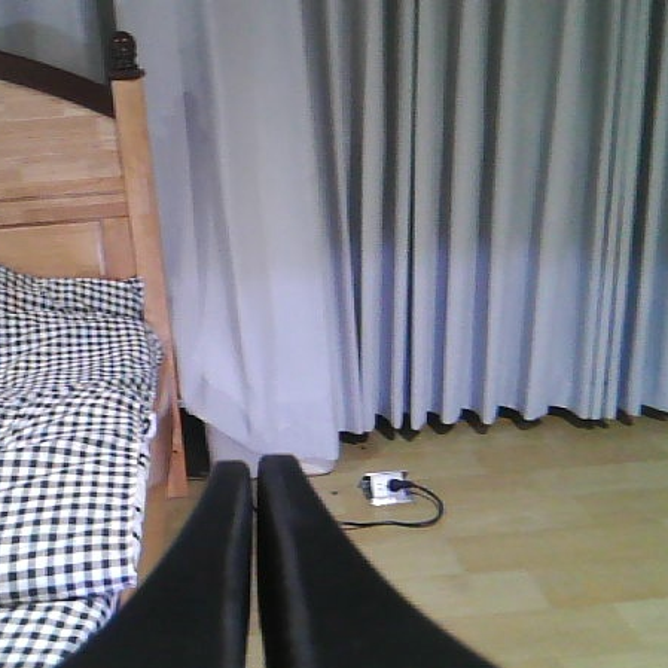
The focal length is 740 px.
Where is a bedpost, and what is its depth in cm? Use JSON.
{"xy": [125, 75], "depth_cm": 157.6}
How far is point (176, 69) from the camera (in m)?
1.734
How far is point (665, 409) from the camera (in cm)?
204.7
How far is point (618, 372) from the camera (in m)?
1.983
